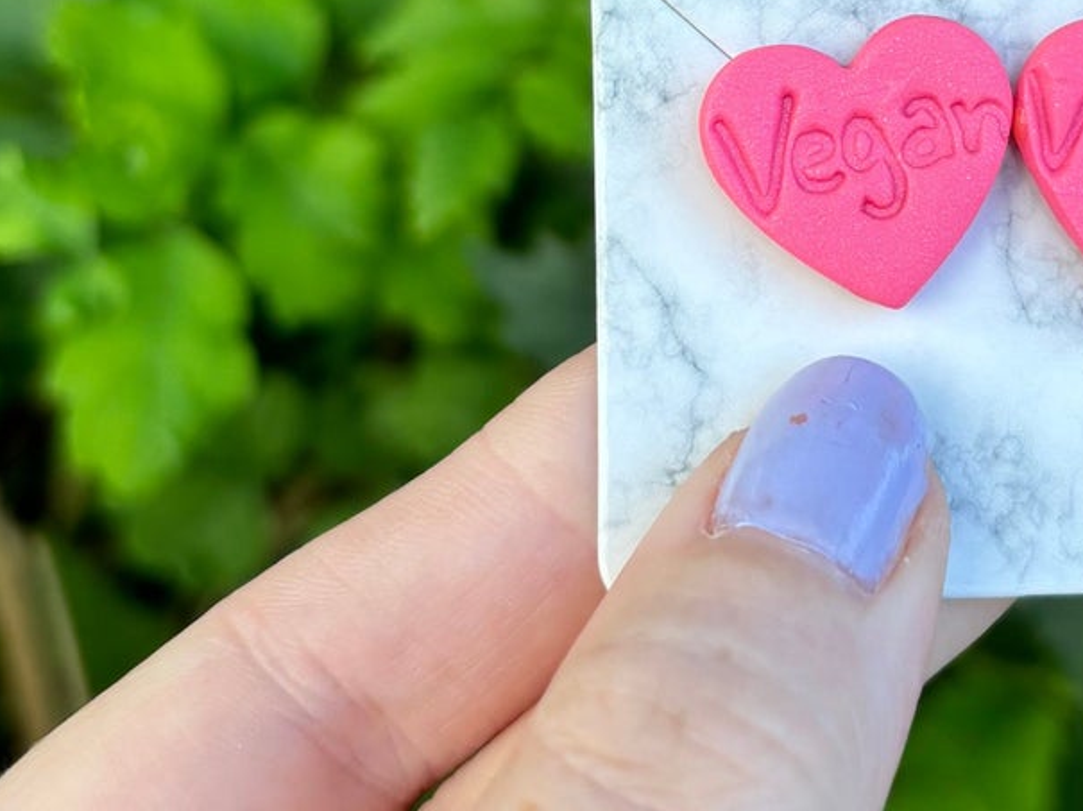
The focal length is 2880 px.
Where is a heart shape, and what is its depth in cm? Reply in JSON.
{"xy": [861, 149], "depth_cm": 16.7}
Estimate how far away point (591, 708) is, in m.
0.145
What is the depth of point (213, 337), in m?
0.217
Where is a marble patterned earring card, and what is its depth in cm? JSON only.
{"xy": [1017, 299], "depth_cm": 17.1}
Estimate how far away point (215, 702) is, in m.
0.184
